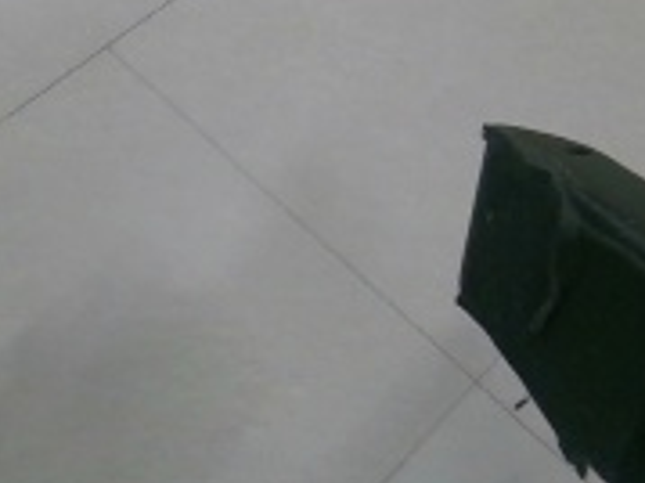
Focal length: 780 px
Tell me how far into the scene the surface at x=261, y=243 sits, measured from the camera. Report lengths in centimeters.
Around 14.1 centimeters.
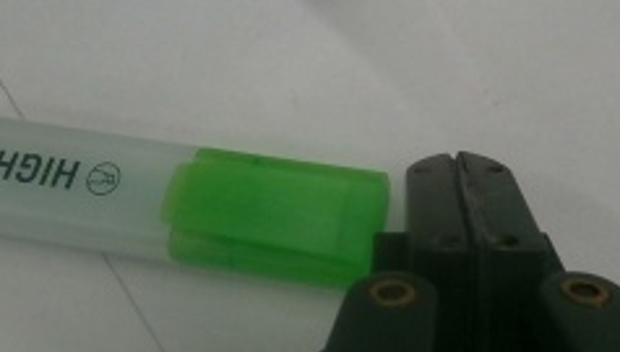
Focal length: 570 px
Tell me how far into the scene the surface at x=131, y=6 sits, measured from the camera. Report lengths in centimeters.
Around 15.5 centimeters.
